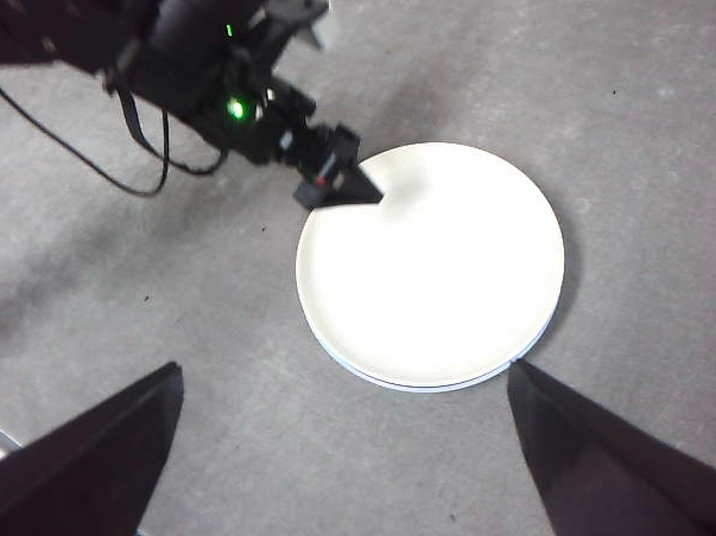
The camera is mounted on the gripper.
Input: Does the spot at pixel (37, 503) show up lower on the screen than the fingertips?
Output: yes
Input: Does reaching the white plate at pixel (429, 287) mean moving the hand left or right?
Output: right
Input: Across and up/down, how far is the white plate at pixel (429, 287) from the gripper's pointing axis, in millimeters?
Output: right by 66 / down by 107
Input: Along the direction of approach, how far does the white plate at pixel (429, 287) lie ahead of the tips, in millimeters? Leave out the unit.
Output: 276
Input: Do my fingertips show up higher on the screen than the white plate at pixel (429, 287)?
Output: no
